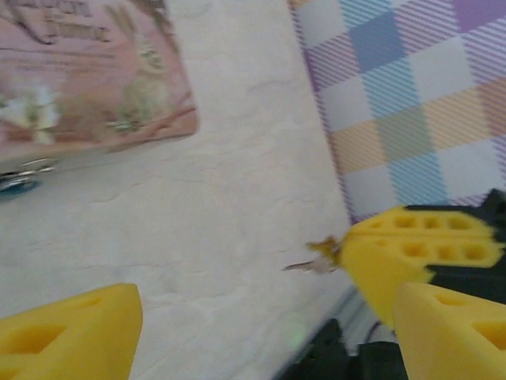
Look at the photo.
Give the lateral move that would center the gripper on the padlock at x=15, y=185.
5.6 inches left
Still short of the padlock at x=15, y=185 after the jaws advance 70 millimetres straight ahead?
yep
